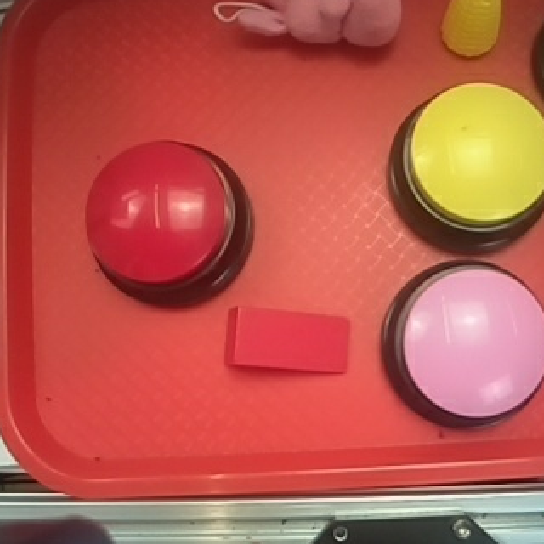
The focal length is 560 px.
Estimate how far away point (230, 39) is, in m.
0.321
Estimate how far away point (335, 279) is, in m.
0.311
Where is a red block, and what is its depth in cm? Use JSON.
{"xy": [286, 340], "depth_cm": 30.0}
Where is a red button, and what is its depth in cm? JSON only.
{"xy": [165, 220], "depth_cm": 28.2}
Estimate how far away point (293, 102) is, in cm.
31.8
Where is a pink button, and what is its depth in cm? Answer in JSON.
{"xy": [471, 340], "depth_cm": 28.2}
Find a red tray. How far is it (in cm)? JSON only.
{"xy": [33, 430], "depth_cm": 30.0}
